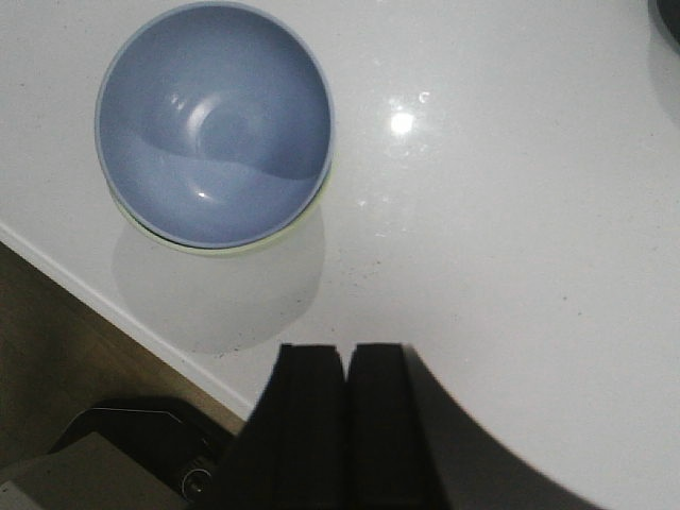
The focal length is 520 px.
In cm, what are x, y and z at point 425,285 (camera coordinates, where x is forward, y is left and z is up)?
(33.8, -5.8, -2.7)

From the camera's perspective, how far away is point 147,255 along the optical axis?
0.35 meters

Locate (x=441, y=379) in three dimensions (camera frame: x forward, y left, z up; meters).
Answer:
(0.319, -0.064, -0.083)

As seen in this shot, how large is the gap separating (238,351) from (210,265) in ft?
0.20

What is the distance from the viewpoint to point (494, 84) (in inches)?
15.29

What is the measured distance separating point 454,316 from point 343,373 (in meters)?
0.24

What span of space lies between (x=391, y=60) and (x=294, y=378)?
0.34 m

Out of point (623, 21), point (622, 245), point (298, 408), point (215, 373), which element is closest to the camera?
point (298, 408)

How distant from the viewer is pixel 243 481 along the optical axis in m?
0.07

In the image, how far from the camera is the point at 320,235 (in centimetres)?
35.1

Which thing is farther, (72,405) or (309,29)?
(72,405)

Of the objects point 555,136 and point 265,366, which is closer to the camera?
point 265,366

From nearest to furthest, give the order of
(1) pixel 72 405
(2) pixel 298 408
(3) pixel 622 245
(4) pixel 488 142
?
(2) pixel 298 408 → (3) pixel 622 245 → (4) pixel 488 142 → (1) pixel 72 405

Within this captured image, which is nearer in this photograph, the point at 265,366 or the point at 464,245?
the point at 265,366

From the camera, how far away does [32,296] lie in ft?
3.63

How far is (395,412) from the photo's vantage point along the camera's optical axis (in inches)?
3.60

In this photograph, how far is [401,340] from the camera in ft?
1.07

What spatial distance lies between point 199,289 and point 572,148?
27.4 centimetres

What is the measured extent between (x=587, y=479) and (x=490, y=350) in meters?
0.09

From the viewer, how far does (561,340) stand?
0.33 meters

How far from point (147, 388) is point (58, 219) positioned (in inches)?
30.32

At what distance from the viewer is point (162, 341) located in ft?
1.08

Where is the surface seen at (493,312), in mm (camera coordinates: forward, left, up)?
(332, -99, -44)
